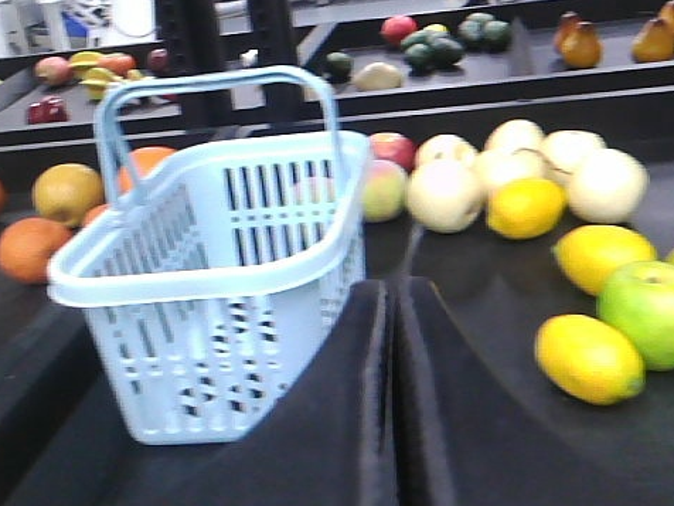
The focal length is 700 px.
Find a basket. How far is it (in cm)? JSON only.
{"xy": [211, 278], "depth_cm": 43.0}
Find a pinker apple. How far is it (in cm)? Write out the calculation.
Position in the image: (384, 184)
Opposite edges: (381, 222), (387, 161)
Span in the image = sqrt((387 - 381)^2 + (222 - 161)^2) = 61 px
Actual span: about 7.3 cm
Depth = focal length * actual span / span in the image = 700 * 7.3 / 61 = 83.8 cm
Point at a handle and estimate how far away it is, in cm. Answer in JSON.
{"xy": [113, 150], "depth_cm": 55.8}
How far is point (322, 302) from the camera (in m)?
0.48
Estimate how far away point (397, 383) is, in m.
0.10
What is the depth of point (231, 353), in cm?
46.9
